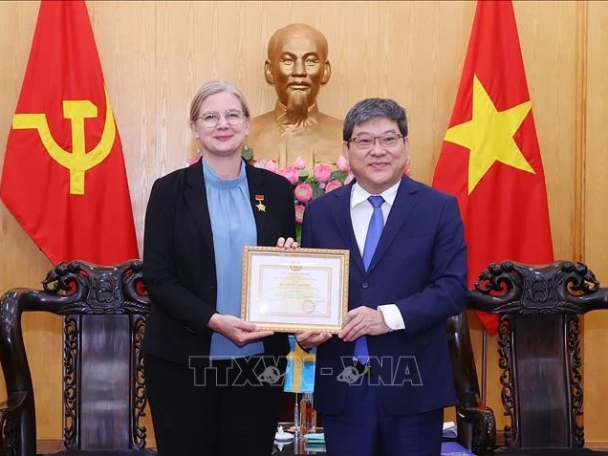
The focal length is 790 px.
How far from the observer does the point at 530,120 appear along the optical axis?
3.93m

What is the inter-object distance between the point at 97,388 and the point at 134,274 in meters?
0.39

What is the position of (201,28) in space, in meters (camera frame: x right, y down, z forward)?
(-0.54, -1.05, 4.16)

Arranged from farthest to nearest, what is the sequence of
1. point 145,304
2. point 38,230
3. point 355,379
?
point 38,230, point 145,304, point 355,379

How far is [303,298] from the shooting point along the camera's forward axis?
2074mm

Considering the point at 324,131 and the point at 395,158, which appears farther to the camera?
the point at 324,131

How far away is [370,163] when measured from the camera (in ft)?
6.72

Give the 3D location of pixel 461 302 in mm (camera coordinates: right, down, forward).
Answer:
(402, 191, 2032)

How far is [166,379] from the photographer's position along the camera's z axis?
6.92 feet

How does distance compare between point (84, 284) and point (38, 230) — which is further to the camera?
point (38, 230)

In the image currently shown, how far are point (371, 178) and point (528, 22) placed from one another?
2543mm

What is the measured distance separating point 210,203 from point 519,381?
1209 mm

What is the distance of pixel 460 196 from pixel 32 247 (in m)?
2.20

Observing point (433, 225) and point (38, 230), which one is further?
point (38, 230)

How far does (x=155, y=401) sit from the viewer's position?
212 cm

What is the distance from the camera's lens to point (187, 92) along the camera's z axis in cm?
418

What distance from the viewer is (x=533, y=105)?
419 cm

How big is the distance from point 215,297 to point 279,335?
0.22 meters

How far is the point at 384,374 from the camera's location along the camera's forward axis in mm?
1985

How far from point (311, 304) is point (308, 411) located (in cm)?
82

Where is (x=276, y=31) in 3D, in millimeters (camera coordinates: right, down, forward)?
(-138, -997, 4024)

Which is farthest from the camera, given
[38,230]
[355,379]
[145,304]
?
[38,230]

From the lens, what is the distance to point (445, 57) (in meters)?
4.20
